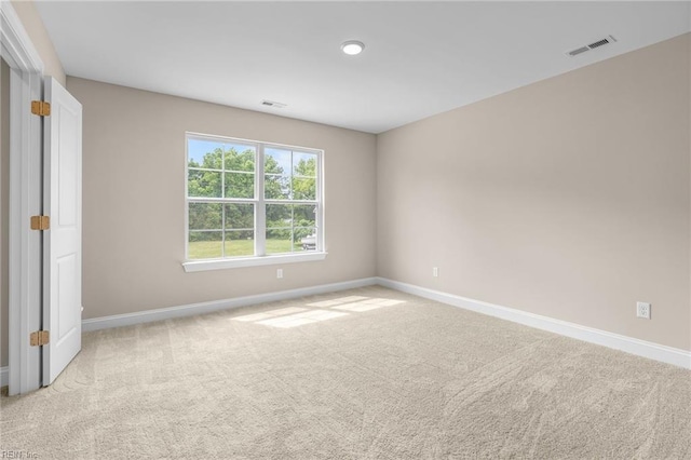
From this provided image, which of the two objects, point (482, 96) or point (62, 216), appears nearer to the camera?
point (62, 216)

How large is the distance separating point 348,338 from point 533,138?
2841mm

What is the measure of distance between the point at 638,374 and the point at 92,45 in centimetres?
500

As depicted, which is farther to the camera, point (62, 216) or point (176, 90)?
point (176, 90)

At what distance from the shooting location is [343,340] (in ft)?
10.5

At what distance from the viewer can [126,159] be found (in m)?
3.59

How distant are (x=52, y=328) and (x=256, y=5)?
264 centimetres

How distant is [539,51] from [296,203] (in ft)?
11.0

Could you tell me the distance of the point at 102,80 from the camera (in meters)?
3.40

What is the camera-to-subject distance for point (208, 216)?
418 cm

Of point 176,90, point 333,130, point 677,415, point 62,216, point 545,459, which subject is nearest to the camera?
point 545,459

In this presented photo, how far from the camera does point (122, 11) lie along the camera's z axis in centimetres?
231

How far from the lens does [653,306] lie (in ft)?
9.08

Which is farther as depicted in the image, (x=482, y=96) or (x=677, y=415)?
(x=482, y=96)

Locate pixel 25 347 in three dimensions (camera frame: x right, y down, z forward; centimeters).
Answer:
(-211, 77, 221)

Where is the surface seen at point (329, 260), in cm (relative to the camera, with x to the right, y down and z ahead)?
(-24, 48, 518)

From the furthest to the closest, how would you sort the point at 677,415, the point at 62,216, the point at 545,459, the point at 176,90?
the point at 176,90 → the point at 62,216 → the point at 677,415 → the point at 545,459

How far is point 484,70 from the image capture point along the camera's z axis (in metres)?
3.22

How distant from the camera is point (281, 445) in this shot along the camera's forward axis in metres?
1.71

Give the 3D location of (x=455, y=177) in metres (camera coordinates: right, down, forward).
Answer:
(1.44, -0.69, 4.39)

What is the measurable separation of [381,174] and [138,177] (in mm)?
3451

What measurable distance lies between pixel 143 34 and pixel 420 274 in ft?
13.6

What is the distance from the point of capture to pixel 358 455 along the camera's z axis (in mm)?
1638
